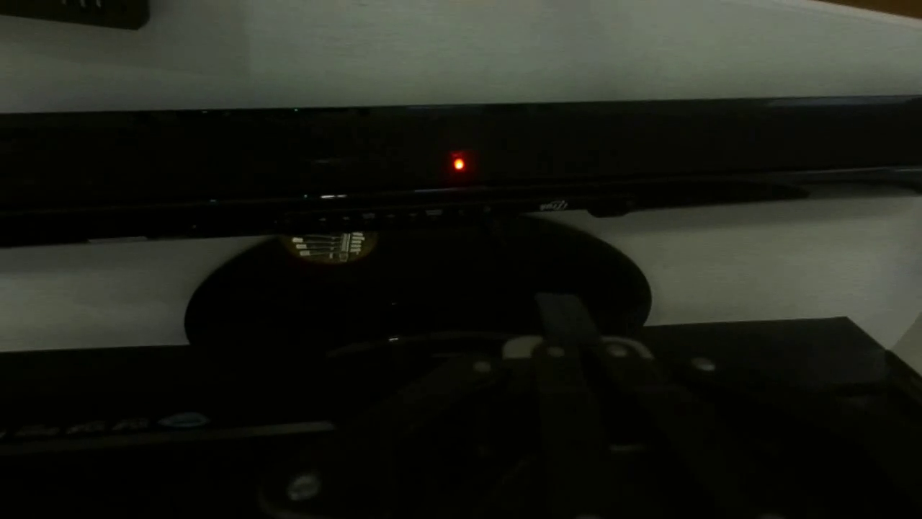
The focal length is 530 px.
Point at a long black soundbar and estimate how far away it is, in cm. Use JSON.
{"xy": [187, 174], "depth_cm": 28.7}
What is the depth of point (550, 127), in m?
0.329
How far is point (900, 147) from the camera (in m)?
0.364
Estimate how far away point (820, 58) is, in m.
0.383
